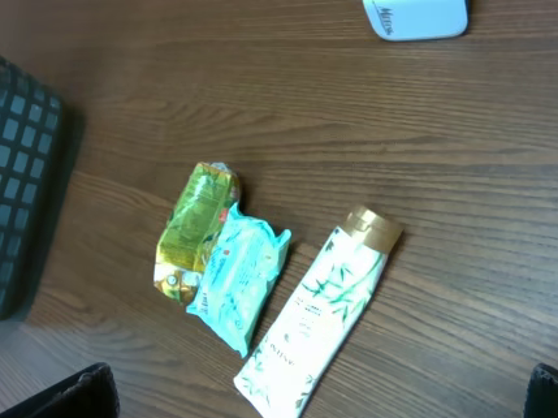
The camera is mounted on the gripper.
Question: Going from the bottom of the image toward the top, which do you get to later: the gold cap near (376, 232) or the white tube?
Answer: the gold cap

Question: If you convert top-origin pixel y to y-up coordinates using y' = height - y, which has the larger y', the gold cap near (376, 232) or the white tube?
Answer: the gold cap

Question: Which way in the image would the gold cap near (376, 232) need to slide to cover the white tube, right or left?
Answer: left

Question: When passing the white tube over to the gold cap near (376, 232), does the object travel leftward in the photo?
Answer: no

